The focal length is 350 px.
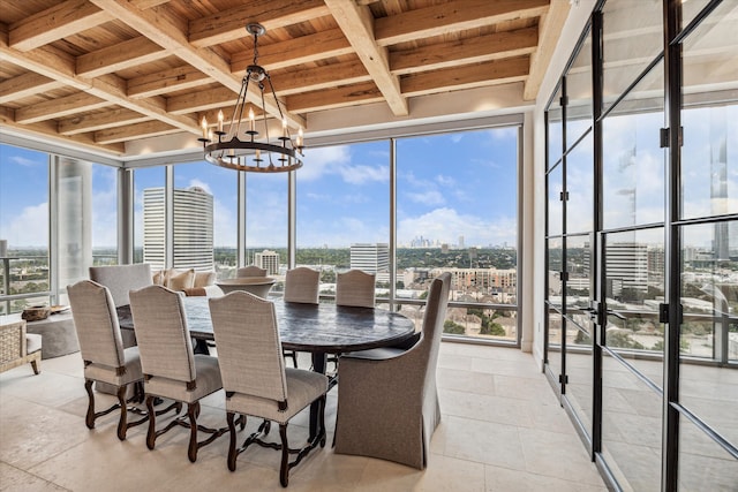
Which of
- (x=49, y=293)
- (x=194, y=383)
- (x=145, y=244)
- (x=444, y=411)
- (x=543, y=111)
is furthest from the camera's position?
(x=145, y=244)

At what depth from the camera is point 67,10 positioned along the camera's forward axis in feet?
8.01

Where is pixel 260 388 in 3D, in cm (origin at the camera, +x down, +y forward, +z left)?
(77, 185, 58)

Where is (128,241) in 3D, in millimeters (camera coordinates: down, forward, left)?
(-88, 6613, 4595)

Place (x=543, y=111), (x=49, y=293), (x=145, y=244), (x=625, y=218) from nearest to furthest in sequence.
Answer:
(x=625, y=218), (x=543, y=111), (x=49, y=293), (x=145, y=244)

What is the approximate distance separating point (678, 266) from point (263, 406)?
6.48ft

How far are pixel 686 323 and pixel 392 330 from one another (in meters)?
1.52

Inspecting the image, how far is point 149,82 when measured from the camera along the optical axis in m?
3.69

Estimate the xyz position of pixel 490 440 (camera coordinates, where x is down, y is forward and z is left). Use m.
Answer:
(1.30, 2.31, -0.81)

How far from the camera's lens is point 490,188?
4.43 m

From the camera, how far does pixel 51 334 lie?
13.2 ft

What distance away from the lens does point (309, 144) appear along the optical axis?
16.9ft

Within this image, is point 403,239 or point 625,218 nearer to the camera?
point 625,218

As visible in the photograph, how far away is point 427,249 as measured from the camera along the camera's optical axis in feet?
15.4

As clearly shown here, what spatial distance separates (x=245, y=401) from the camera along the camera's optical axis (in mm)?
1922

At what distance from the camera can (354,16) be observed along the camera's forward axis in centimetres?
237

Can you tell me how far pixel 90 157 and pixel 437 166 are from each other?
5923 millimetres

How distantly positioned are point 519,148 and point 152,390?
4394 mm

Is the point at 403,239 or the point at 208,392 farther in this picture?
the point at 403,239

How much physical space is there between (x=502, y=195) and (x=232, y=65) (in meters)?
3.36

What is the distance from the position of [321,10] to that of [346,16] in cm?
18

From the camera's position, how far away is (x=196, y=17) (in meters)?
2.70

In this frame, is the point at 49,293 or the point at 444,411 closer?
the point at 444,411
